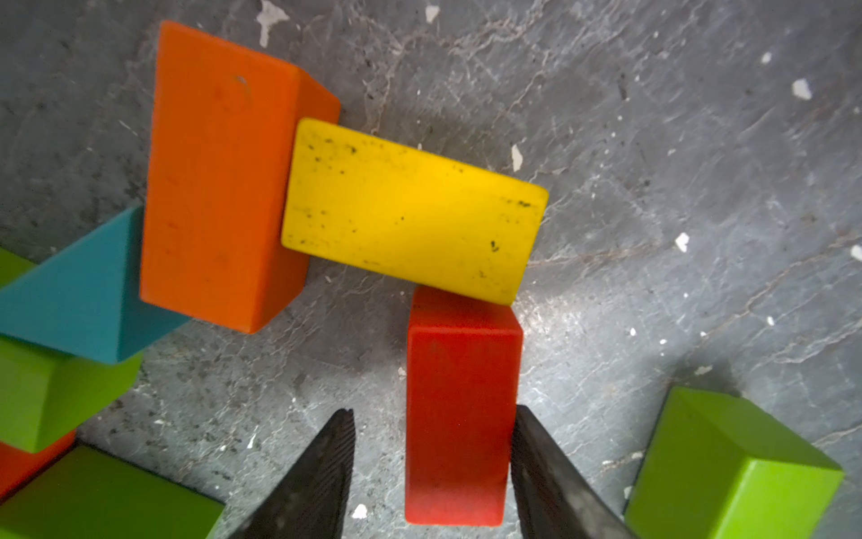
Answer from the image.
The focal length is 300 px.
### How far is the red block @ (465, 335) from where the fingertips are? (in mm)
39 mm

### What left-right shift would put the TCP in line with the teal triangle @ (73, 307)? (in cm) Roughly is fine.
Left: 9 cm

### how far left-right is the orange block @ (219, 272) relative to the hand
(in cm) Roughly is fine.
Left: 5 cm

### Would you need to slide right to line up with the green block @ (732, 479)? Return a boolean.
True

